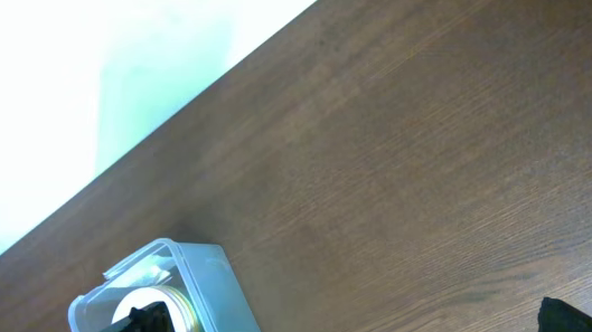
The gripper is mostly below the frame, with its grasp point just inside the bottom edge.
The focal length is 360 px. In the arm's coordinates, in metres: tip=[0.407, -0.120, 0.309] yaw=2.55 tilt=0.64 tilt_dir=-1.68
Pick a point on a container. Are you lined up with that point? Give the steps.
Container: pixel (185, 266)
Spot straight below the gripper: (445, 256)
Error right in the image ≈ -0.270 m
Error up in the image ≈ -0.013 m
Image right, in the arm's axes = (cos(yaw), sin(yaw)) = (cos(2.55), sin(2.55)) = (-0.830, 0.558)
Image up, in the arm's axes = (-sin(yaw), cos(yaw)) = (-0.558, -0.830)
Move = error right × image right + error up × image up = -0.270 × (-0.830, 0.558) + (-0.013) × (-0.558, -0.830) = (0.231, -0.140) m
Goal = tip + move = (0.407, -0.120) + (0.231, -0.140) = (0.638, -0.260) m
Length of the move = √(0.231² + (-0.140)²) = 0.270 m
Lined up (within 0.02 m)? 0.270 ≥ 0.02, so no
